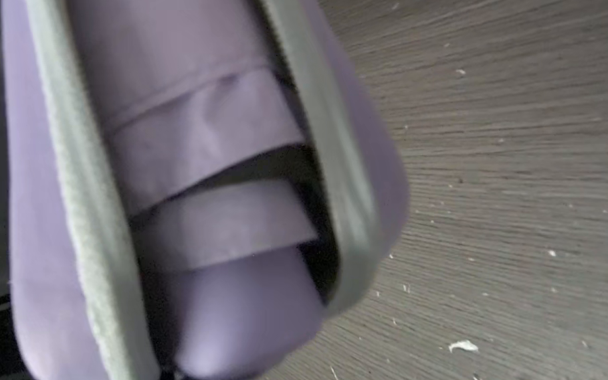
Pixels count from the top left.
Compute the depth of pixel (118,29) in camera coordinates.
6.3cm.
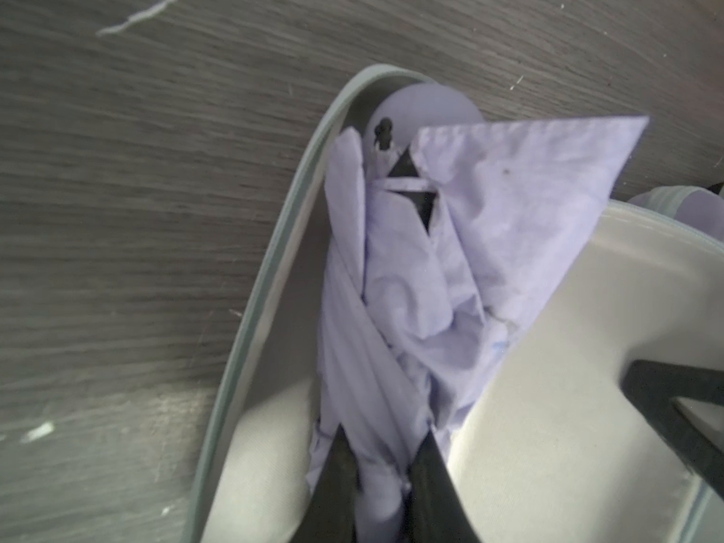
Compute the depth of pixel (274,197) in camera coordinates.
10.8cm.
